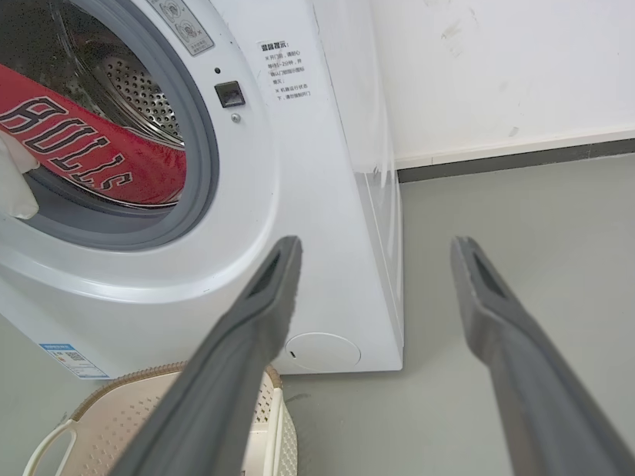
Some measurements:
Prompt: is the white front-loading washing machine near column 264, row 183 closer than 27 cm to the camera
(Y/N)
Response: N

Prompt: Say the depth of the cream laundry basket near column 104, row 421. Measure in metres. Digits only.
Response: 0.583

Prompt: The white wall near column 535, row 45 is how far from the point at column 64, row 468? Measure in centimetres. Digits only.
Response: 111.0

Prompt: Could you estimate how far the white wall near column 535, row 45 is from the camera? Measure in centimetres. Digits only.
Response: 76.9

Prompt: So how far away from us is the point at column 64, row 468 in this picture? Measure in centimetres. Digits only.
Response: 52.3

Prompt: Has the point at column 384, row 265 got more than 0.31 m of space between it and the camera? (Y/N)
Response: Y

